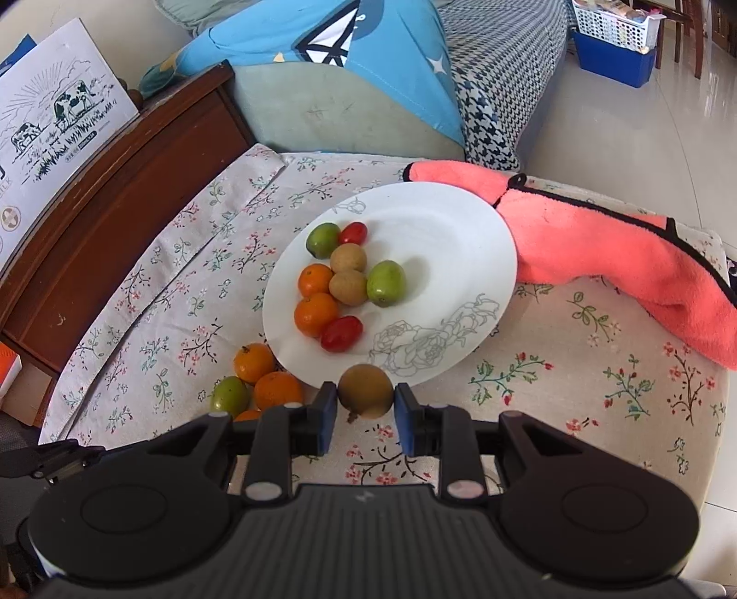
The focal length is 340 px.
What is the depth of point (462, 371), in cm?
21.4
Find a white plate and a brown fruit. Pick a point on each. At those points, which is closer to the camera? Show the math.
White plate: at (442, 231), depth ≈ 27.4 cm
Brown fruit: at (366, 390), depth ≈ 13.5 cm
Depths: 13.5 < 27.4
Closer to the camera: brown fruit
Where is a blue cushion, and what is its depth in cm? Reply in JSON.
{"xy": [350, 60], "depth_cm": 29.4}
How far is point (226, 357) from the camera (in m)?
0.280
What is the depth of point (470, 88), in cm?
34.8
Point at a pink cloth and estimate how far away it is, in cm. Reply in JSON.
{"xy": [622, 249], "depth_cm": 17.4}
